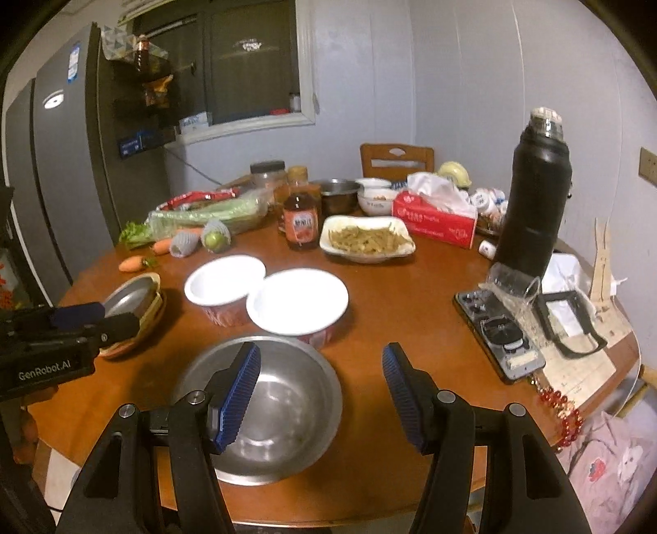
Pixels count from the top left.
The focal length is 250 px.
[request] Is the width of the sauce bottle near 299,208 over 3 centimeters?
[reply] yes
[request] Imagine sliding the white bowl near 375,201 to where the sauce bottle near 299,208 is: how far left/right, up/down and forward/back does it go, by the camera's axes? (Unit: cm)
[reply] left: 15.6 centimeters, then down: 5.5 centimeters, then back: 12.0 centimeters
